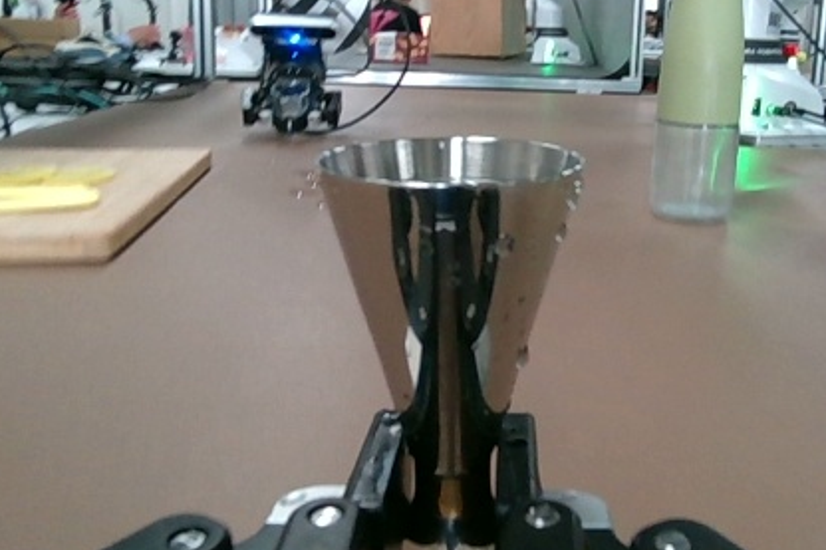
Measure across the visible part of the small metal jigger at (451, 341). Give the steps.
Real size ≈ 7.5 cm
Edge pixels: (451, 137), (451, 545)
Size in the image = 545 − 137 = 408 px
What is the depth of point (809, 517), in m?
0.258
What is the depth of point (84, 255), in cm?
48.8
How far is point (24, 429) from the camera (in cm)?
29.4
